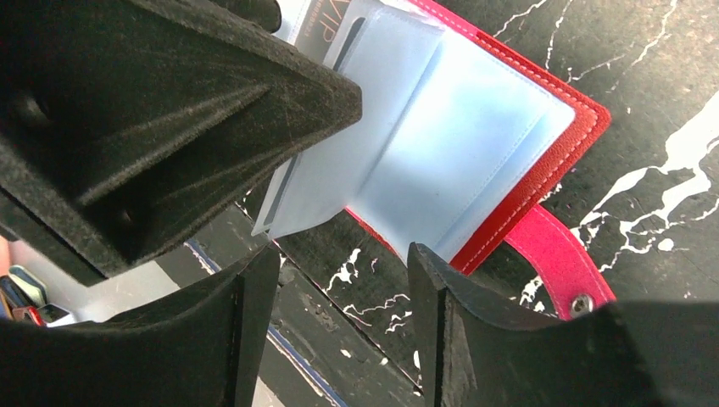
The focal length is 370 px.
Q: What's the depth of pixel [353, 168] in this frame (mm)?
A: Around 159 millimeters.
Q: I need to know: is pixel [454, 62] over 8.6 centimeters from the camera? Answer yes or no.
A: Yes.
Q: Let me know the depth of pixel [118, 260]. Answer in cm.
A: Around 8.2 centimeters.
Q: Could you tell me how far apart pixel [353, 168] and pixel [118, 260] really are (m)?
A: Around 0.097 meters.
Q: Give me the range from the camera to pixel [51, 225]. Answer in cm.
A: Around 6.9 centimeters.
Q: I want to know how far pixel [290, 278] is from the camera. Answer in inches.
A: Around 9.6 inches.
